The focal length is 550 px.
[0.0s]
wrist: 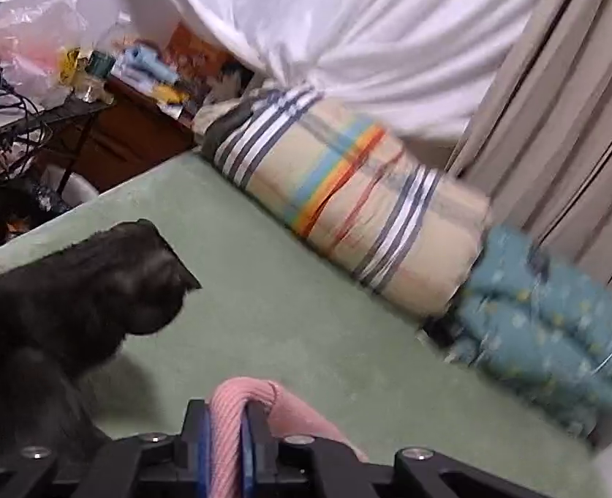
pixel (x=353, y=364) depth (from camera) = 3.0ft
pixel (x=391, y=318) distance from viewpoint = 4.0ft
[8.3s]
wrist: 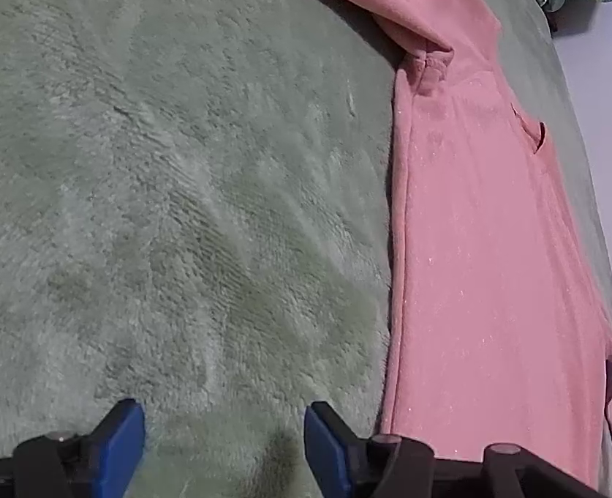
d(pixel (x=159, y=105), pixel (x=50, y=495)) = 0.4ft
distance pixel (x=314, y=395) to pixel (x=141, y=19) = 0.5ft
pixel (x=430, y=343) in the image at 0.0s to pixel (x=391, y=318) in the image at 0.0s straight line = 0.4ft
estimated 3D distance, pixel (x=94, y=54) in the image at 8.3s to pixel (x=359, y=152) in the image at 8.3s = 0.4ft
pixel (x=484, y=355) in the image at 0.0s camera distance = 4.2ft
